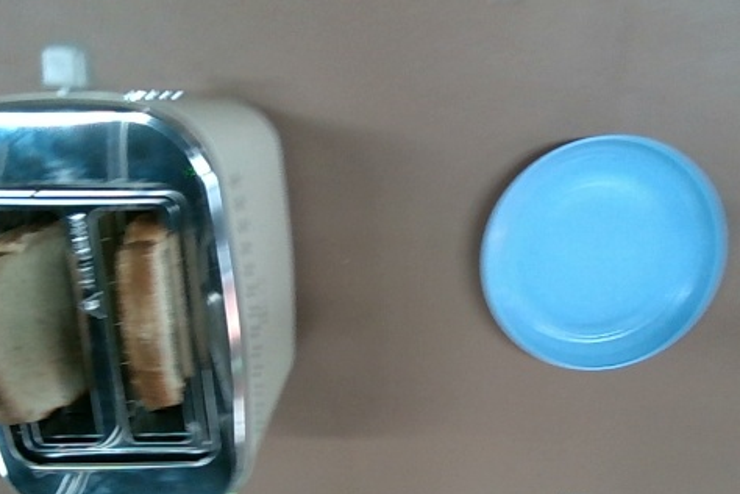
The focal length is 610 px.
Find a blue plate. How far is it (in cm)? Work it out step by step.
Location: (604, 247)
Endpoints: (481, 253), (725, 253)
Size in the image = 725 - 481 = 244 px
True size ≈ 20.3 cm
Distance from the camera = focal length × true size / size in the image = 610 × 20.3 / 244 = 50.8 cm
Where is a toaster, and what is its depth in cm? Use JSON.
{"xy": [91, 161], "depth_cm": 30.3}
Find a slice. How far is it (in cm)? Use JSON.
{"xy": [7, 305], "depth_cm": 30.0}
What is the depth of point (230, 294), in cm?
33.2
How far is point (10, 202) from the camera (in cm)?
30.9
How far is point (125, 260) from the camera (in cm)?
29.5
